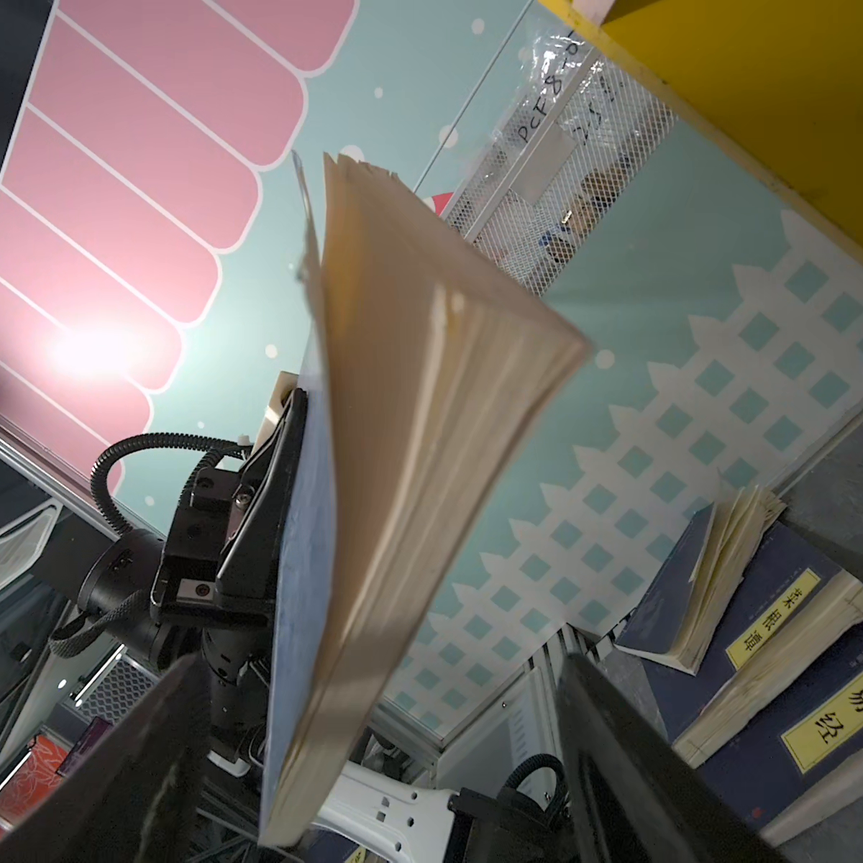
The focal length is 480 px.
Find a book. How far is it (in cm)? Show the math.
Pixel: (800, 600)
Opposite edges: (659, 709), (835, 562)
Size in pixels = sqrt((835 - 659)**2 + (709 - 562)**2) = 229 px
Actual size ~ 18.3 cm
Depth = focal length * actual size / size in pixels = 480 * 18.3 / 229 = 38.4 cm
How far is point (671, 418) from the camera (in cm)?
56.1
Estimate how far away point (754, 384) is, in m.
0.537
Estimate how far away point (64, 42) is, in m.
0.558
